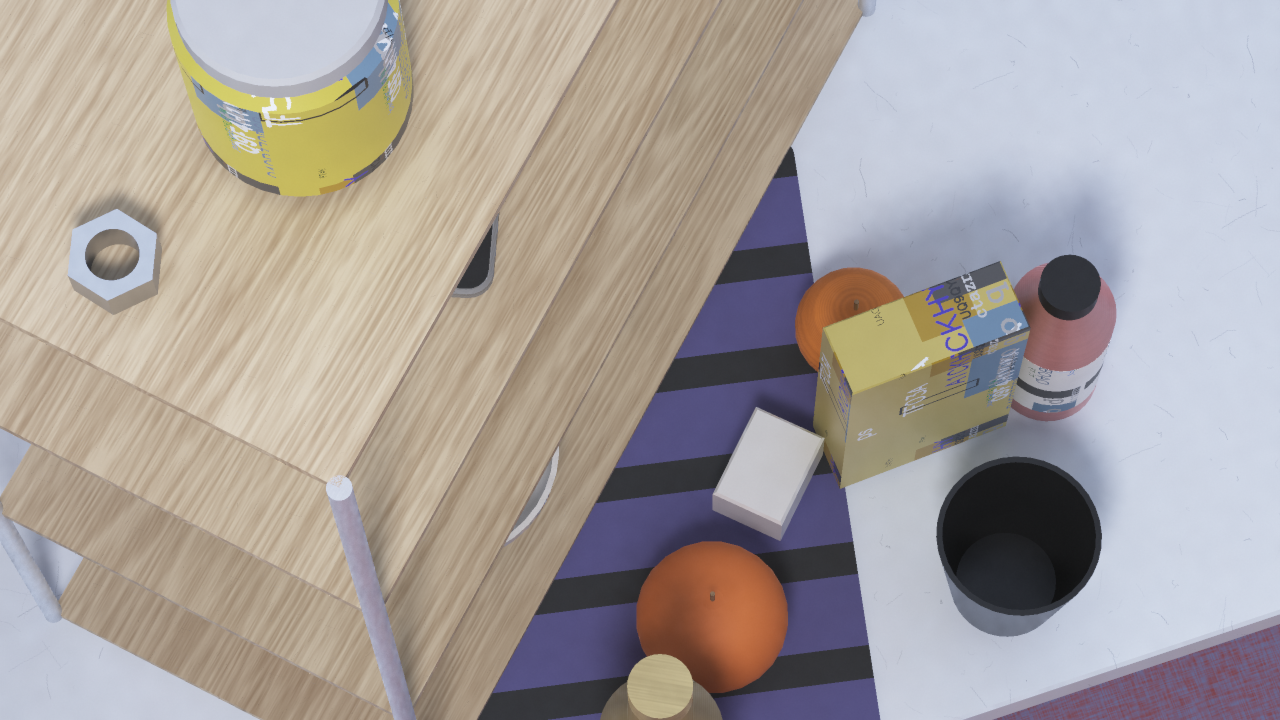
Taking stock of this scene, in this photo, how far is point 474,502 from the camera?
6.177 ft

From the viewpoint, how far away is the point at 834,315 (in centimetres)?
205.4

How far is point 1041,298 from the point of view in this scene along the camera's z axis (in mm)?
1975

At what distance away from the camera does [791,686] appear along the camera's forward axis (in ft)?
6.72

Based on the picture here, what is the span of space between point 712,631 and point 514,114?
0.51 meters

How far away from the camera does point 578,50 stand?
5.083ft

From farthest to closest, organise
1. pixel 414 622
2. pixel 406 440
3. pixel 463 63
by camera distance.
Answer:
1. pixel 414 622
2. pixel 406 440
3. pixel 463 63

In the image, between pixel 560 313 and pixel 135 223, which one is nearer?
pixel 135 223

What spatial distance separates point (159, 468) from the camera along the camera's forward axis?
1693 millimetres

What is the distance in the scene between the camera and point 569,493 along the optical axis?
2079mm

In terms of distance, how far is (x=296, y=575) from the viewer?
66.06 inches

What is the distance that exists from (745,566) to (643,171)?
213 mm

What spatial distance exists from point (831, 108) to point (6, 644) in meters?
0.52

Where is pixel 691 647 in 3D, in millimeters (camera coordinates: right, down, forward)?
(26, 143, 1990)

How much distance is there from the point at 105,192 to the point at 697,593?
1.792 feet

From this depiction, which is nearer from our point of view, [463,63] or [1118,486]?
[463,63]

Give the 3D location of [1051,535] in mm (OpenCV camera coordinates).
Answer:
(211, 90, 2049)
